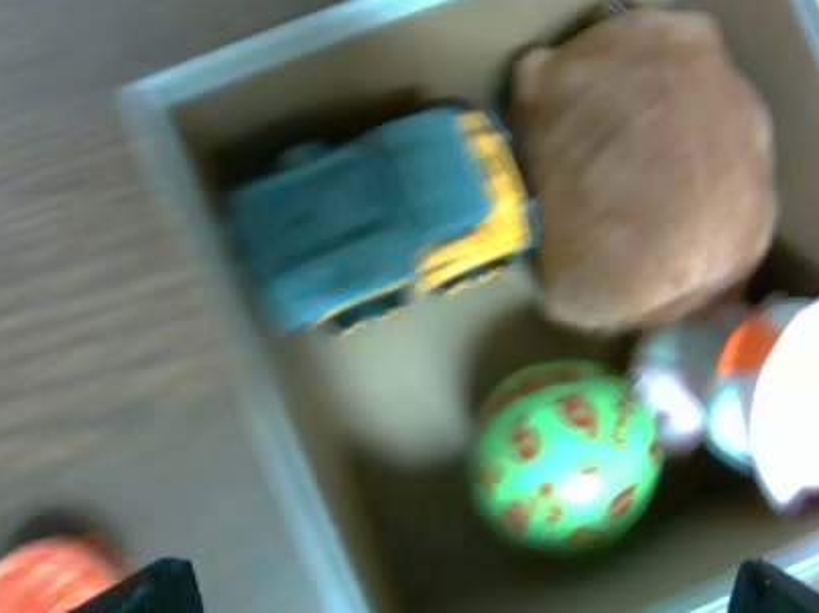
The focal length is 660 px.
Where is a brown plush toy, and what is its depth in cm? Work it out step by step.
Pixel: (643, 124)
Edge pixels: (533, 184), (770, 146)
Size in pixels = sqrt((770 - 533)^2 + (184 - 146)^2) = 240 px
Physical size: about 7.0 cm
Depth = focal length * physical size / size in pixels = 660 * 7.0 / 240 = 19.2 cm
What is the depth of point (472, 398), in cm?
26.8
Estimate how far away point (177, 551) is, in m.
0.260
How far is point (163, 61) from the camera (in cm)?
26.6
